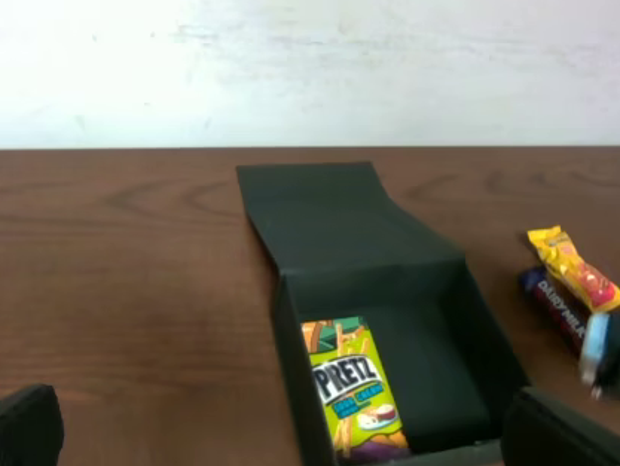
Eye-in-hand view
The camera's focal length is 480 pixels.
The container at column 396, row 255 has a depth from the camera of 50.7 cm.
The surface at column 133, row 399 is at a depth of 42.7 cm.
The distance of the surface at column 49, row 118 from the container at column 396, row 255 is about 47.9 cm.
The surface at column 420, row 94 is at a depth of 73.3 cm.
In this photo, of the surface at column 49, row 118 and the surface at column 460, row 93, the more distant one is the surface at column 460, row 93.
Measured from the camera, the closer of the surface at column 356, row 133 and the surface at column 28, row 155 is the surface at column 28, row 155.
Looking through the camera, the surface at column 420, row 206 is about 68.0 cm away.
